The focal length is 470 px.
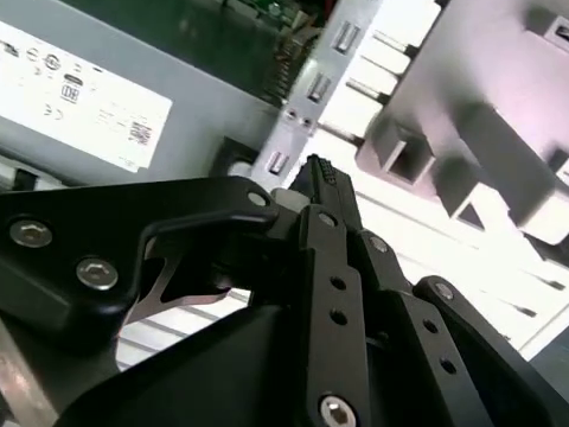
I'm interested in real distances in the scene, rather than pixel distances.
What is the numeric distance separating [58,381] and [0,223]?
2.7 cm

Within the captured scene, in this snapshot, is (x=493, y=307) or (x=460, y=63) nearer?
(x=460, y=63)

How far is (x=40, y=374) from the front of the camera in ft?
0.23

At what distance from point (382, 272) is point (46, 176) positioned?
178 millimetres

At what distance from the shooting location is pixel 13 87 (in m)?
0.21

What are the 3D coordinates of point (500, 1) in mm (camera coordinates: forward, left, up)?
(317, -148, 144)

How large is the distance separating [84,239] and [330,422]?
50 millimetres

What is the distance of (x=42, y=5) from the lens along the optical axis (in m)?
0.19

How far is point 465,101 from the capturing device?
353mm

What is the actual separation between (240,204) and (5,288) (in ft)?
0.17

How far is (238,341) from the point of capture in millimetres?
79

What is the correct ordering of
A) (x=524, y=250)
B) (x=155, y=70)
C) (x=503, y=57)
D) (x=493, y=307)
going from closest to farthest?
1. (x=155, y=70)
2. (x=503, y=57)
3. (x=524, y=250)
4. (x=493, y=307)

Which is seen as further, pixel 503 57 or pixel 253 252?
pixel 503 57

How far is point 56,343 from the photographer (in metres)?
0.07

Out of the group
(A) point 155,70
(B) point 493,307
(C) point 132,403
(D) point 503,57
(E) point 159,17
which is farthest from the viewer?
(B) point 493,307

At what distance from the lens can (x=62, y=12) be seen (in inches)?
7.55

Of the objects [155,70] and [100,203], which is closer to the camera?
[100,203]

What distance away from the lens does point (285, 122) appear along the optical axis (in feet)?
0.65

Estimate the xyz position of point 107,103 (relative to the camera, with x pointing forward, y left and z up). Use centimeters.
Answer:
(21.1, 8.0, 4.9)

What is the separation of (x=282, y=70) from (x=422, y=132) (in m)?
0.16

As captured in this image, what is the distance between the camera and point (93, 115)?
0.703 feet

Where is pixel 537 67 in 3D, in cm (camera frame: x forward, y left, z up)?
(33.8, -18.4, 10.6)

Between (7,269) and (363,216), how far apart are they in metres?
0.37
